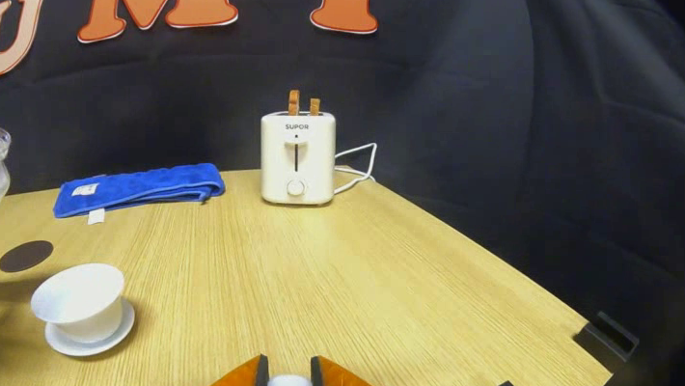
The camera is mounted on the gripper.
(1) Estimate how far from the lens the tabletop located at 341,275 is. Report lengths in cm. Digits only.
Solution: 32.1
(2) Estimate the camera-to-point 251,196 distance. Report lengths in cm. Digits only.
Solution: 56.9
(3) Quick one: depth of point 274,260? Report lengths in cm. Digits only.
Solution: 34.3
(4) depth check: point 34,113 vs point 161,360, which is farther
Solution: point 34,113
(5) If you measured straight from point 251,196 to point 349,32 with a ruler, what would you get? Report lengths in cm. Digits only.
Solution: 50.3
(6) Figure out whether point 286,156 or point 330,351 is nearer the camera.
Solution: point 330,351
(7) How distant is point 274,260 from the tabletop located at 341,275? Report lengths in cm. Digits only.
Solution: 8.2
